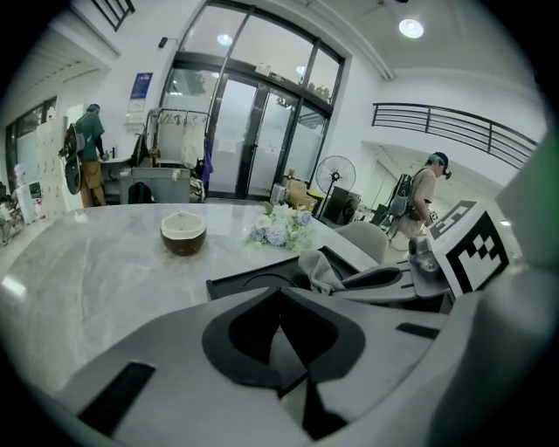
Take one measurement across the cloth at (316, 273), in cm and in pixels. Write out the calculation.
Actual span ≈ 3.3 cm
Edge pixels: (308, 279), (330, 266)
Span in pixels = √((330 - 308)² + (279 - 266)²) = 26 px
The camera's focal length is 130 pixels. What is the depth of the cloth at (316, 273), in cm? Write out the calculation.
Depth = focal length × actual span / span in pixels = 130 × 3.3 / 26 = 16.5 cm
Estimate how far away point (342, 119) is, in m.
2.442
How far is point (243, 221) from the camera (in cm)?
46.5
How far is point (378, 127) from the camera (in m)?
2.555
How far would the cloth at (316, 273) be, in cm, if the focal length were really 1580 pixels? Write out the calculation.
Depth = focal length × actual span / span in pixels = 1580 × 3.3 / 26 = 200.5 cm
